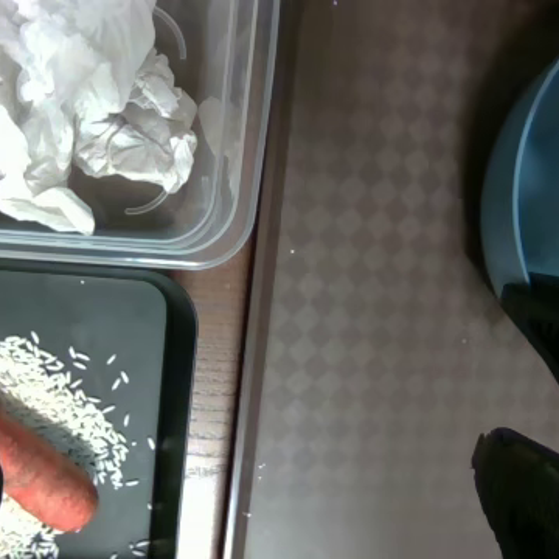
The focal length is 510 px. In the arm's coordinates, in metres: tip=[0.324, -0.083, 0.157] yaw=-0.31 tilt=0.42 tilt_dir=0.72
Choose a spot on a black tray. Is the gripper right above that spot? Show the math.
Black tray: at (111, 311)
Going straight down, the gripper lands at: (159, 316)
Error right in the picture ≈ -0.024 m
Error up in the picture ≈ 0.003 m
Picture right, in the arm's axes = (cos(yaw), sin(yaw)) = (cos(-0.31), sin(-0.31)) = (0.952, -0.305)
Picture up, in the arm's axes = (-sin(yaw), cos(yaw)) = (0.305, 0.952)
Move = error right × picture right + error up × picture up = -0.024 × (0.952, -0.305) + 0.003 × (0.305, 0.952) = (-0.022, 0.010) m
Goal = tip + move = (0.324, -0.083) + (-0.022, 0.010) = (0.302, -0.073) m
Length of the move = √((-0.022)² + 0.010²) = 0.024 m
Lined up (within 0.02 m)? 0.024 ≥ 0.02, so no
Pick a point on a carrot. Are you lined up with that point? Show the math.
Carrot: at (48, 483)
Going straight down, the gripper lands at: (159, 316)
Error right in the picture ≈ -0.052 m
Error up in the picture ≈ -0.071 m
Picture right, in the arm's axes = (cos(yaw), sin(yaw)) = (cos(-0.31), sin(-0.31)) = (0.952, -0.305)
Picture up, in the arm's axes = (-sin(yaw), cos(yaw)) = (0.305, 0.952)
Move = error right × picture right + error up × picture up = -0.052 × (0.952, -0.305) + (-0.071) × (0.305, 0.952) = (-0.071, -0.052) m
Goal = tip + move = (0.324, -0.083) + (-0.071, -0.052) = (0.253, -0.135) m
Length of the move = √((-0.071)² + (-0.052)²) = 0.088 m
Lined up (within 0.02 m)? 0.088 ≥ 0.02, so no
